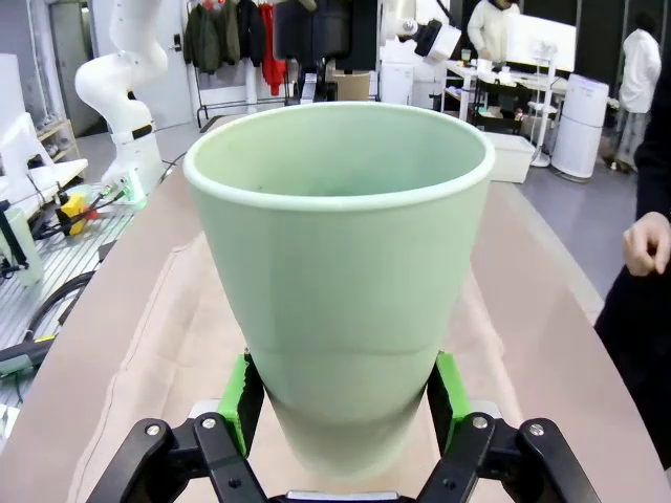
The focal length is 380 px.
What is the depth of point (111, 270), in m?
0.44
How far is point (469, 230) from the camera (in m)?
0.08
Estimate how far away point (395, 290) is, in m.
0.07
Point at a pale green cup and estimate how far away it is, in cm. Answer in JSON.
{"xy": [341, 209], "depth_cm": 6.1}
